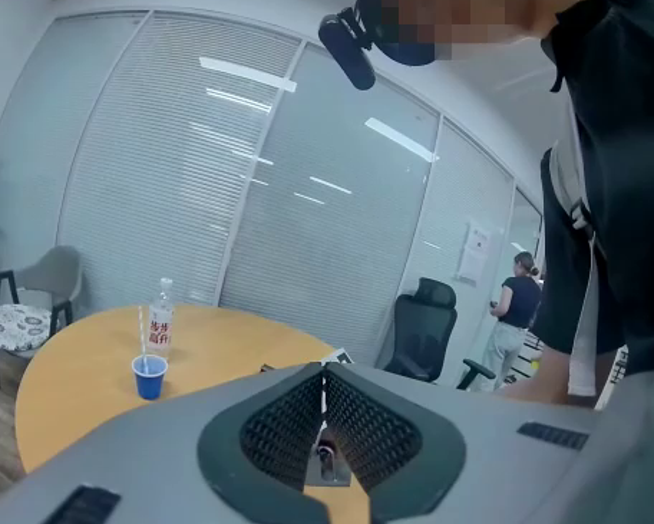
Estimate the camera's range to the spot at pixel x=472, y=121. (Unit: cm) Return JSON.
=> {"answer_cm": 144}
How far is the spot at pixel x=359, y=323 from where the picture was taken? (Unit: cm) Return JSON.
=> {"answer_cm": 136}
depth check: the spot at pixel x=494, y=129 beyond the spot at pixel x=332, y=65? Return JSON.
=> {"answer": true}
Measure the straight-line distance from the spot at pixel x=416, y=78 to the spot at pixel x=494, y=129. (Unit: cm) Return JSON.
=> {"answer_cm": 95}
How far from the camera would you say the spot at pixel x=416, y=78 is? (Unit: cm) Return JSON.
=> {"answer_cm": 124}
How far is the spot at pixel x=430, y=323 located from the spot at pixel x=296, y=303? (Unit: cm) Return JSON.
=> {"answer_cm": 90}
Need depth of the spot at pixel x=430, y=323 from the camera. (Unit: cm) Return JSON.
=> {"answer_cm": 135}
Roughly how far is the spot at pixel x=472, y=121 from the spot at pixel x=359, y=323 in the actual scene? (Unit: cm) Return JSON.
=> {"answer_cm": 190}
